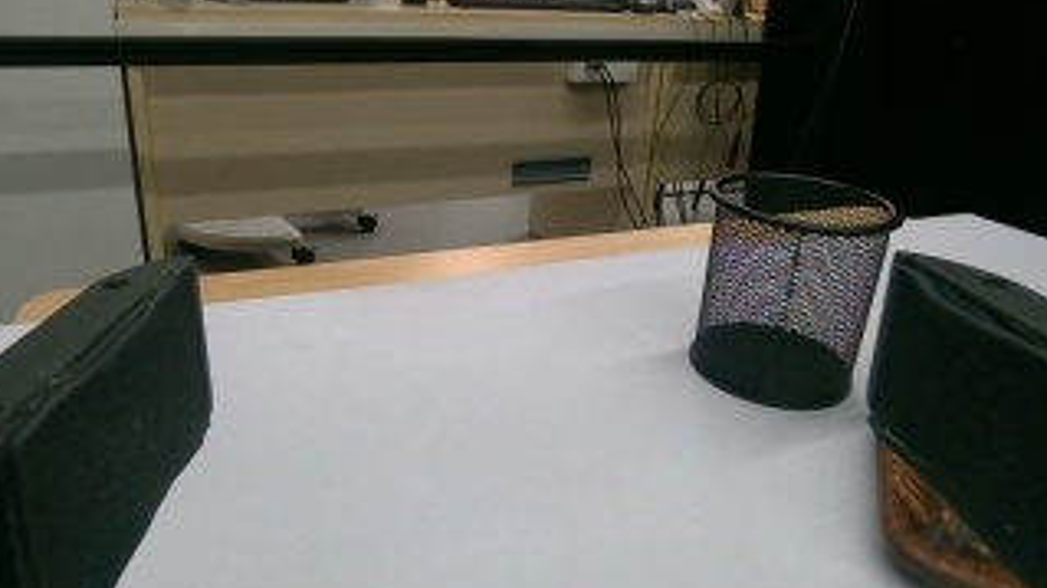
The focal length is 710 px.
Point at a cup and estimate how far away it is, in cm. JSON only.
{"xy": [789, 290], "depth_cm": 33.4}
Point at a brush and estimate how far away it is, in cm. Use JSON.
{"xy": [943, 543], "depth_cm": 25.4}
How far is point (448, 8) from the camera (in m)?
1.57
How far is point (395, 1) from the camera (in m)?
1.72
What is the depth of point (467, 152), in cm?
161.9
